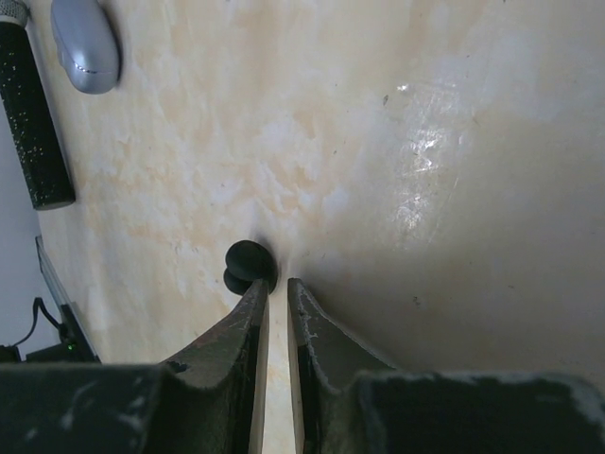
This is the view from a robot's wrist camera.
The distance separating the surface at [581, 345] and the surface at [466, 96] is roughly 5.7 cm.
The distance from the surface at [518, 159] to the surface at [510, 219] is 1.3 cm.
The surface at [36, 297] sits 78.7 cm from the camera.
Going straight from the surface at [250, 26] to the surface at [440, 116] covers 8.3 cm.
